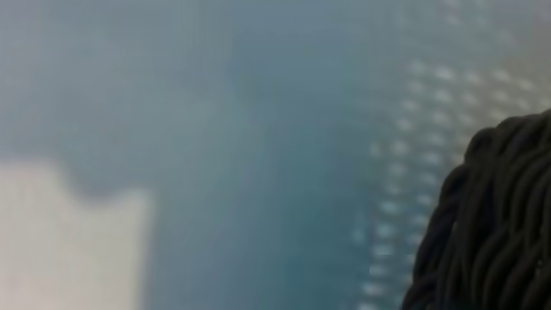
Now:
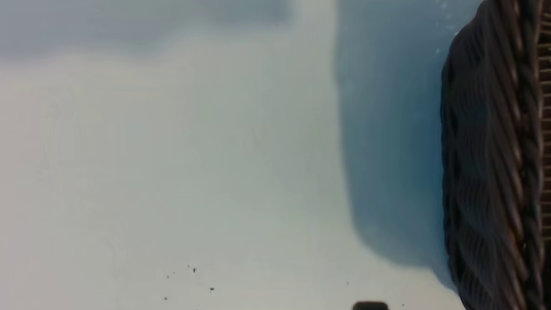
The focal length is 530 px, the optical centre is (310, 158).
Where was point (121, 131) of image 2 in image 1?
out of view
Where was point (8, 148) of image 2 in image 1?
out of view
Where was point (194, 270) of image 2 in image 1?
out of view
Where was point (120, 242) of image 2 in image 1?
out of view
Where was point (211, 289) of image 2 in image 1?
out of view
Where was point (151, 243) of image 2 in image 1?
out of view
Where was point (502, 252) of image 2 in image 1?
out of view
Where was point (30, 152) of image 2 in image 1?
out of view
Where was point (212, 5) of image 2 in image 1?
out of view
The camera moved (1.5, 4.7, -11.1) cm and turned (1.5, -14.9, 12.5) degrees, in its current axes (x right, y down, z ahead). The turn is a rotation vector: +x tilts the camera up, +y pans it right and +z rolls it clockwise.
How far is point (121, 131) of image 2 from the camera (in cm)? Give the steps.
In image 1: out of view, so can't triangulate
Depth by eye ≈ 27.1 cm
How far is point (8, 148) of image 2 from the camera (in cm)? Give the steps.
In image 1: out of view, so can't triangulate
Depth by eye ≈ 26.3 cm
